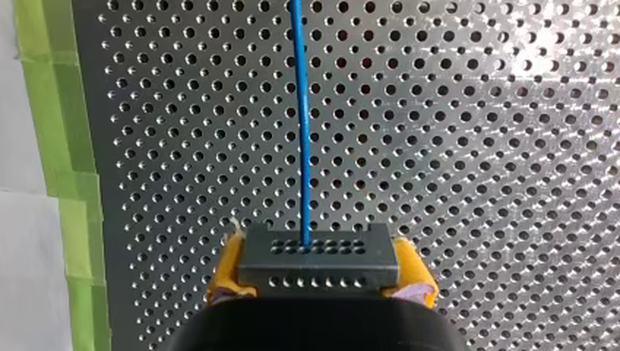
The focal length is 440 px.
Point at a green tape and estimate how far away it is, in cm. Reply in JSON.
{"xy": [44, 18], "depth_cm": 35.3}
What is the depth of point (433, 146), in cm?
36.0
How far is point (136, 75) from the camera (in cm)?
36.2
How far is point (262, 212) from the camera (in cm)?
39.1
